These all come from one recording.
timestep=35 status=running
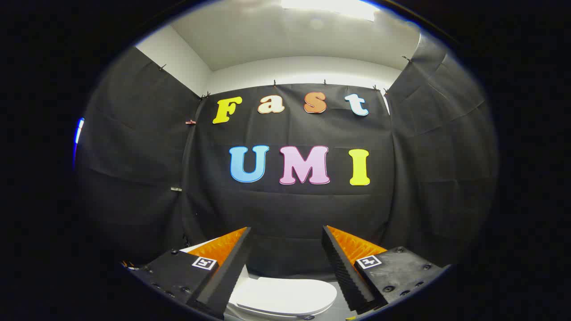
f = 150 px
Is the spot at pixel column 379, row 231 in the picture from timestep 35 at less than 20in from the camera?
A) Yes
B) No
B)
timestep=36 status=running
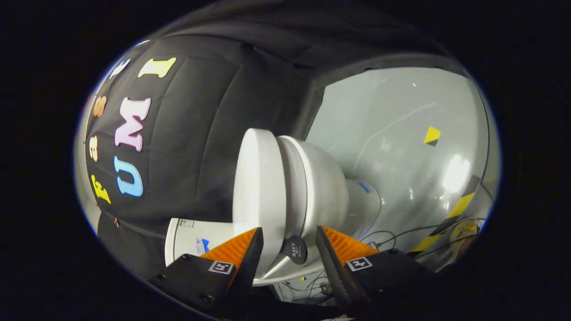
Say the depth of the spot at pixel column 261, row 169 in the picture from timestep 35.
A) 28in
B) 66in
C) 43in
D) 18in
C)
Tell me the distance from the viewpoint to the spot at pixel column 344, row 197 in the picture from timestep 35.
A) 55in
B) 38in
B)
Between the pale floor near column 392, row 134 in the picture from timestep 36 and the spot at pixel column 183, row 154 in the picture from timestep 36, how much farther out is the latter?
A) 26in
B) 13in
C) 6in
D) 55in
B)
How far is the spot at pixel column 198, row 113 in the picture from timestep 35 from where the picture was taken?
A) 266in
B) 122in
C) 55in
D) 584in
C)
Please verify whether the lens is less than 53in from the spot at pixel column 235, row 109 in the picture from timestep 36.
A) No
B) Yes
B)
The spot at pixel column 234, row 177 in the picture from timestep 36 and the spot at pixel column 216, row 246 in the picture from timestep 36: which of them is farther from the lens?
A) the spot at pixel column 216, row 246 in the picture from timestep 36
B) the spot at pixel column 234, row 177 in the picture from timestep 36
B)
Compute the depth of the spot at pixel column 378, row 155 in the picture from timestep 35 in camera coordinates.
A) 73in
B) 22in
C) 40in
C)
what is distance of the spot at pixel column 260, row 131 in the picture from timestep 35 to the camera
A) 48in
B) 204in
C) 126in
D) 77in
A)
